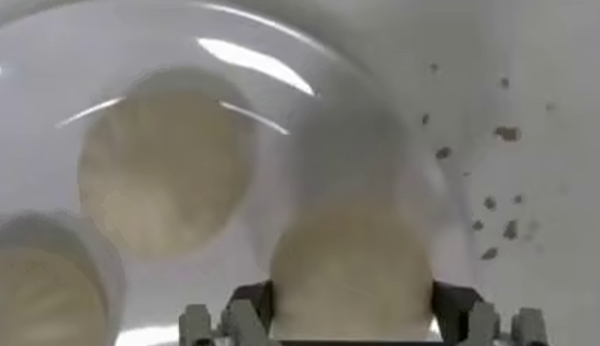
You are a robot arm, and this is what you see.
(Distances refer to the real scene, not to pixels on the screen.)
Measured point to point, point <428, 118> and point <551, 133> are 9.1 cm apart.
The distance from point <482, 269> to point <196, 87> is 21.8 cm.
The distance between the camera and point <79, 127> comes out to 29.6 cm.
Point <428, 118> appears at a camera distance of 33.0 cm.
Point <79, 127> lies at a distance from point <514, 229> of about 28.2 cm.
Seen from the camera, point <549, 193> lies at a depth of 33.9 cm.
